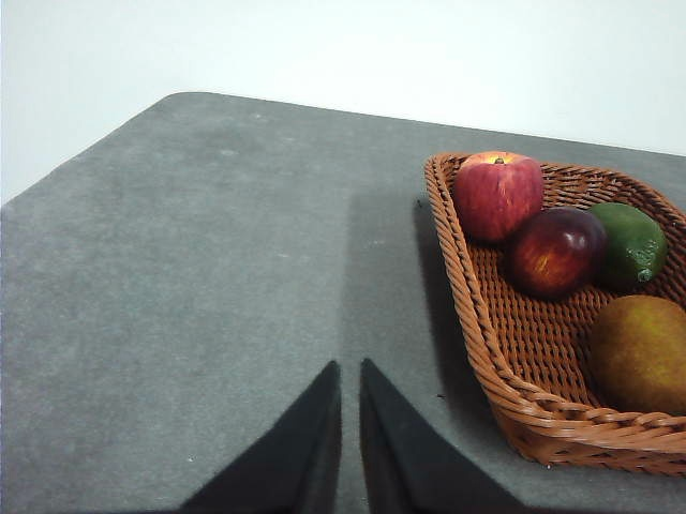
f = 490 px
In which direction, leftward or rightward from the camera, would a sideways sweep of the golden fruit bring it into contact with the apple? leftward
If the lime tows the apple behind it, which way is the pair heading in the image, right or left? right
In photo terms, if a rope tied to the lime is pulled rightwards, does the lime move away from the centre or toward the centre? away from the centre
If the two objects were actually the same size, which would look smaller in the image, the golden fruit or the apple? the apple
